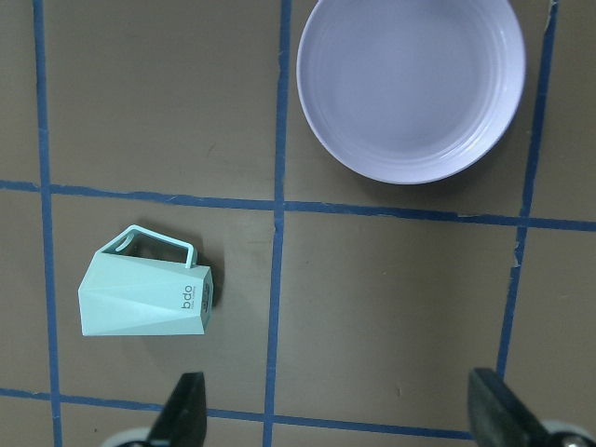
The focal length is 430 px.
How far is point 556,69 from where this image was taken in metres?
0.398

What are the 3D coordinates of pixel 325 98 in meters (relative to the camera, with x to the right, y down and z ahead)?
(0.023, -0.118, 0.402)

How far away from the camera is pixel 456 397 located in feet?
1.515

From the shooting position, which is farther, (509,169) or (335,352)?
(335,352)

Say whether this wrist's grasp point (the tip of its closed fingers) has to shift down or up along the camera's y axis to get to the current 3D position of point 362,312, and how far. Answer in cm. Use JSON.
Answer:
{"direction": "down", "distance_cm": 3.4}

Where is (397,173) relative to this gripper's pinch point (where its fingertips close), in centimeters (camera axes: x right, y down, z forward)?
(7.8, -10.6, 24.5)

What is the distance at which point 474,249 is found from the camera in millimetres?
432

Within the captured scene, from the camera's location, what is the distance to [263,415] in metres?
0.479

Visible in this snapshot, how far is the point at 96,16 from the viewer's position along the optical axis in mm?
414

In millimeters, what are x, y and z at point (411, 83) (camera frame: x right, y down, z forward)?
(103, -133, 404)

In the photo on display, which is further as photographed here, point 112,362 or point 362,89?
point 112,362

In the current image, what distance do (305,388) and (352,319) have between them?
0.094 meters

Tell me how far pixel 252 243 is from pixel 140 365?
18.9 cm

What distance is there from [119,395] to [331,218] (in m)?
0.310

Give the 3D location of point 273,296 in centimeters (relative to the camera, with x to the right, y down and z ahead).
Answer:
(-2.9, 7.5, 45.3)

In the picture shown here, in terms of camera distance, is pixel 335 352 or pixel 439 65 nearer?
pixel 439 65

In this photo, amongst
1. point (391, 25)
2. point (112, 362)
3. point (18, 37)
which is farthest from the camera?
point (112, 362)

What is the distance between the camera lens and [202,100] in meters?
0.422

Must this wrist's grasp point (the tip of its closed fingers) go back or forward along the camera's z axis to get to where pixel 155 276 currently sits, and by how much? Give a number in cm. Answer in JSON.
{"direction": "forward", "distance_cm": 23.9}

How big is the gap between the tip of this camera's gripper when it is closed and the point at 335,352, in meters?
0.311

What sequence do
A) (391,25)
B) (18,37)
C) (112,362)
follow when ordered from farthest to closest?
(112,362) > (18,37) > (391,25)

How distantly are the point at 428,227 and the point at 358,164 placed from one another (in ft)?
0.326

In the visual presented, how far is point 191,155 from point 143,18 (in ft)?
0.444

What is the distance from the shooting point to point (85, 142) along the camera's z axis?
0.436 m

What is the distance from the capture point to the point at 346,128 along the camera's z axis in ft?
1.340

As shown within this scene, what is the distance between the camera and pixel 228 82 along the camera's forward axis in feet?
1.369

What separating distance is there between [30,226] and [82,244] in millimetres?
58
